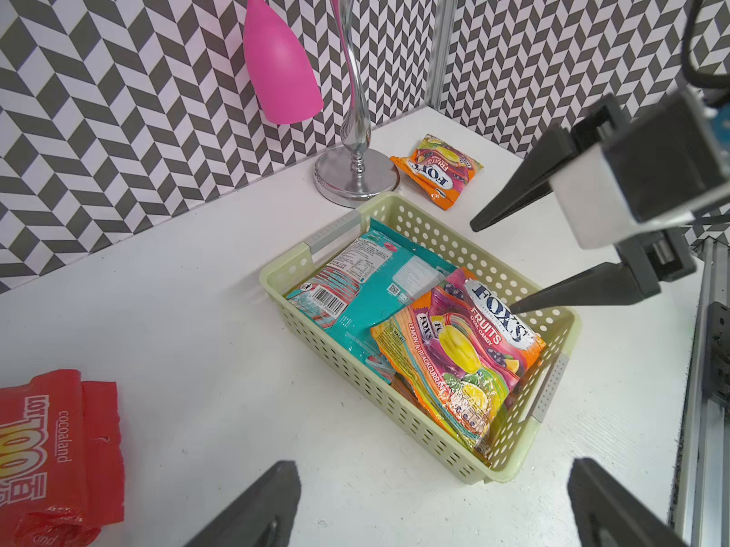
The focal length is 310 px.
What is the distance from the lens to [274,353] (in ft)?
1.215

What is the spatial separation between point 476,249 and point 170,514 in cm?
39.2

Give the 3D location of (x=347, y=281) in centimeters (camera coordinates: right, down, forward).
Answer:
(-1.6, 1.0, 35.3)

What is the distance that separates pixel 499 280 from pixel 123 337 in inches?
17.38

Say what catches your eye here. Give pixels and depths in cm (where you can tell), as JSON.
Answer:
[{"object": "red bag", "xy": [40, 454]}, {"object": "glossy teal bag", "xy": [373, 293], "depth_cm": 34.7}]

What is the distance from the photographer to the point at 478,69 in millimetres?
746

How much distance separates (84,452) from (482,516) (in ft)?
1.092

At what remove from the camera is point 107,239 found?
471mm

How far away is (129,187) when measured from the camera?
1.507ft

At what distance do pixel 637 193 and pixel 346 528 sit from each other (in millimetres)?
315

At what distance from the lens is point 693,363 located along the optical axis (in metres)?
0.356

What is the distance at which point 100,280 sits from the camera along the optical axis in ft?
1.450

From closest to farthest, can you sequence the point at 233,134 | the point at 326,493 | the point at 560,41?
1. the point at 326,493
2. the point at 233,134
3. the point at 560,41

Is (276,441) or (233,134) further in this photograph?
(233,134)

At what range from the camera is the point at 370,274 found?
1.178 ft

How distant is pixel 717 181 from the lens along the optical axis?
0.260 ft

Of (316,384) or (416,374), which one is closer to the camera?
(416,374)

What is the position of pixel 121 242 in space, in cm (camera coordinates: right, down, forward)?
(-32.4, -3.7, 48.4)
